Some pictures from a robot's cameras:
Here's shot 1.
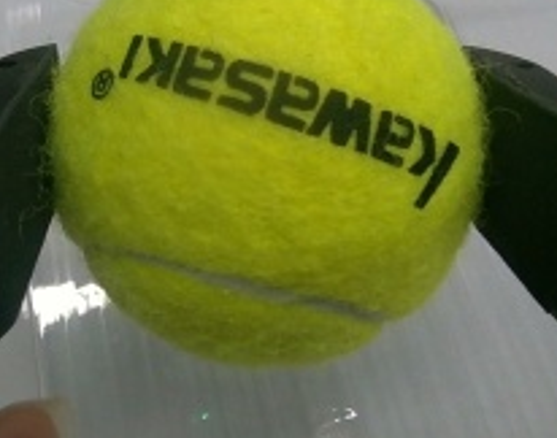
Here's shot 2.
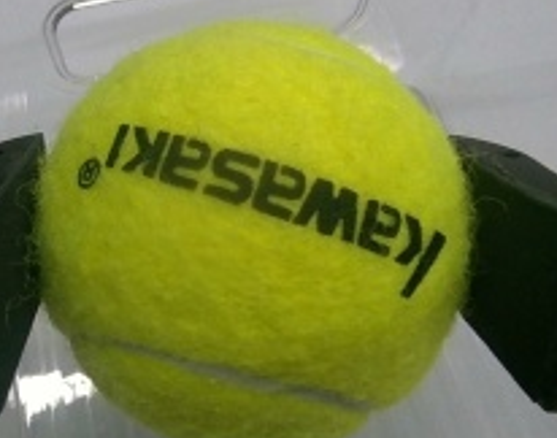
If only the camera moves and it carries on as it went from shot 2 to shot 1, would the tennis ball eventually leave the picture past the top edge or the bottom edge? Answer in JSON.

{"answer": "the top edge"}

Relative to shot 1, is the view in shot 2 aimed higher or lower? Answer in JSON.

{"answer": "higher"}

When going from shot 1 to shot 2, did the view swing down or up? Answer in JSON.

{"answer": "up"}

